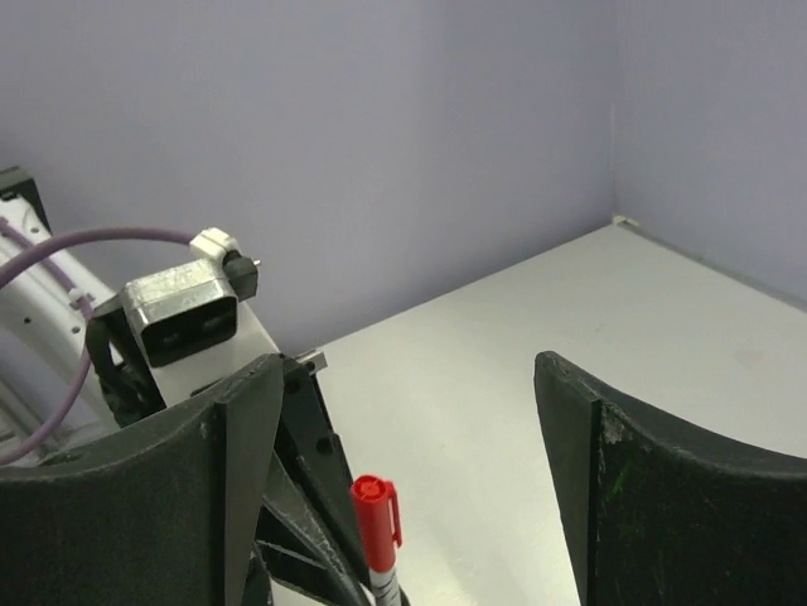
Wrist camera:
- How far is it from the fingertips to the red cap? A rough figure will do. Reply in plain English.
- The red cap is 47 mm away.
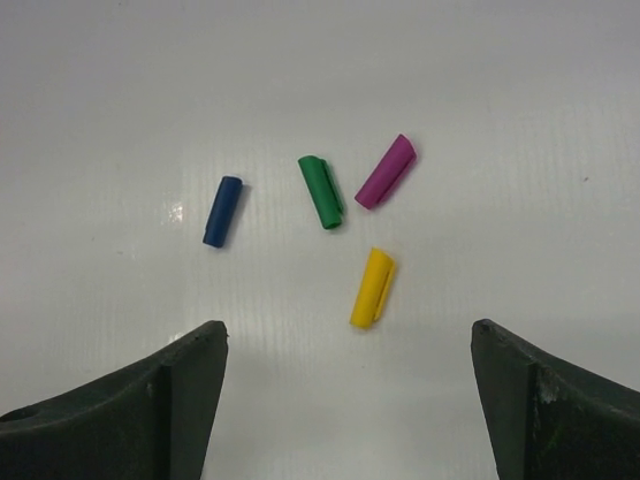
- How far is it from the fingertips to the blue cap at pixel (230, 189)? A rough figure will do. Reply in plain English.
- The blue cap at pixel (230, 189) is 145 mm away.
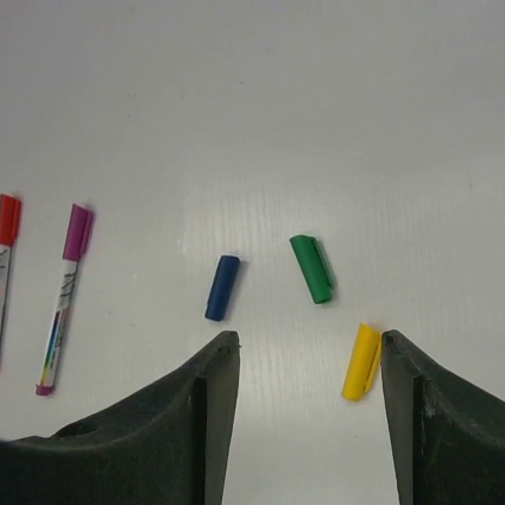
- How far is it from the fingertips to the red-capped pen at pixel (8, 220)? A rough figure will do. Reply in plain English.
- The red-capped pen at pixel (8, 220) is 332 mm away.
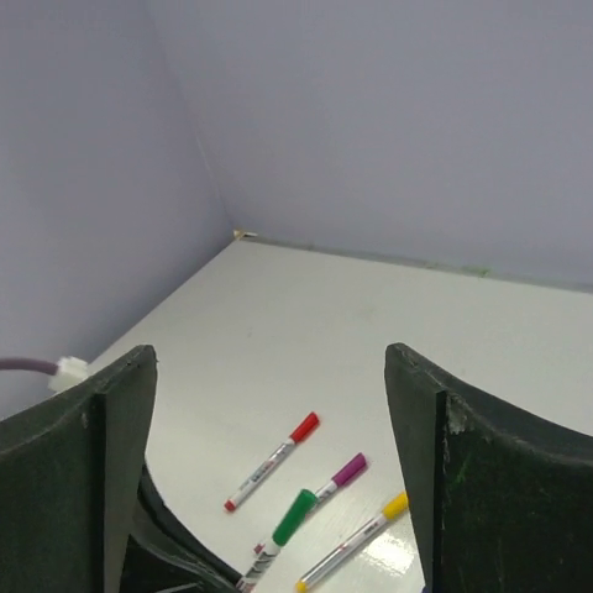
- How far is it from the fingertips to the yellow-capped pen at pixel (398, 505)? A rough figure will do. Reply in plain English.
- The yellow-capped pen at pixel (398, 505) is 360 mm away.
